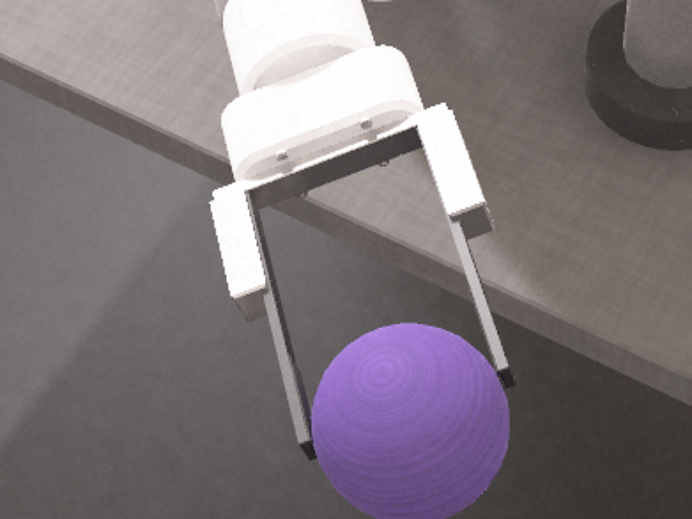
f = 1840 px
Is the ball at pixel 409,424 set back farther from the camera than the spot at 282,46? (yes/no)
Answer: No.
Is the spot at 653,80 set back farther from the camera than the spot at 269,16? (yes/no)
Answer: Yes.
Is the spot at 294,30 set back farther from the camera than the spot at 418,55? (yes/no)
Answer: No.
dist the ball at pixel 409,424 to the spot at 269,16? Reply in plain English.
Answer: 7.8 inches
What's the z-distance of the spot at 599,385 from the camera? Reply in plain English.
Answer: It's about 78.8 inches away.
